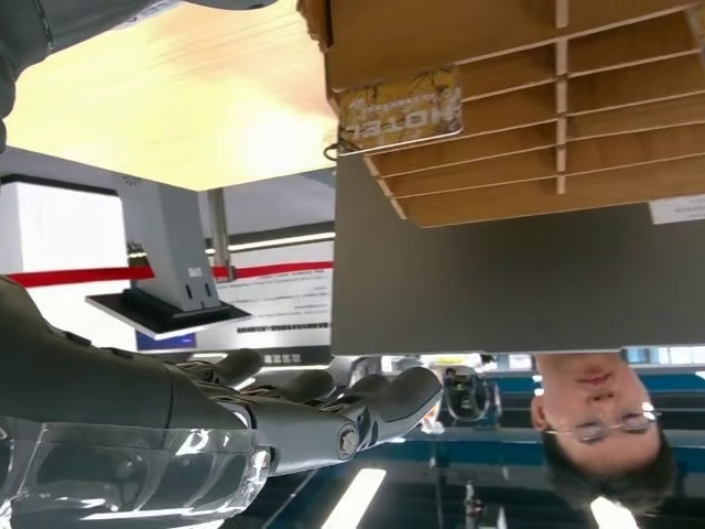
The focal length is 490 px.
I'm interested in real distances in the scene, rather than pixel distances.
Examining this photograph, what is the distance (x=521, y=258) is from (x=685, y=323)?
12.0 cm

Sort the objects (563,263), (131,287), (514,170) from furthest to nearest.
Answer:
(131,287) > (563,263) > (514,170)

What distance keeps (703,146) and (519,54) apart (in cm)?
12.2

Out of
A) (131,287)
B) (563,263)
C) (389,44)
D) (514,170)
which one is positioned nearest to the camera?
(389,44)

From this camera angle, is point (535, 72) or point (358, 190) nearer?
point (535, 72)

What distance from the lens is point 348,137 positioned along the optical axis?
232 millimetres

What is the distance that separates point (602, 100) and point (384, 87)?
0.107 m

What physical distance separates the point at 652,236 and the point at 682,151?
0.120 m

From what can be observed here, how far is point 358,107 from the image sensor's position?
0.778 ft

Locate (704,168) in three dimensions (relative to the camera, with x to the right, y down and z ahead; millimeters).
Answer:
(203, -56, 295)

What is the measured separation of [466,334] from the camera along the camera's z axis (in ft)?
1.347

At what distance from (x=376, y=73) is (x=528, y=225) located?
221 mm

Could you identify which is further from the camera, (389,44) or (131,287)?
(131,287)

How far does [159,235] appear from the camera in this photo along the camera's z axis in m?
1.534

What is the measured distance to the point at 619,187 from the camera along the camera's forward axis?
12.25 inches

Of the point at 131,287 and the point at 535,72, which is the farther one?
the point at 131,287

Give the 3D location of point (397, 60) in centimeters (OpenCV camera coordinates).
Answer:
(2.1, -9.7, 23.3)

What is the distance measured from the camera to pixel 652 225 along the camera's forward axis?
1.253ft

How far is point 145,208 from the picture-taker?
1.547m

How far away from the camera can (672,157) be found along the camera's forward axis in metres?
0.279

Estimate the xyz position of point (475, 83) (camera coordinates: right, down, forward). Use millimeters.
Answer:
(60, -89, 245)

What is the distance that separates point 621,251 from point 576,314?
0.192 ft

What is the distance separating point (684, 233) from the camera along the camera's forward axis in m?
0.376
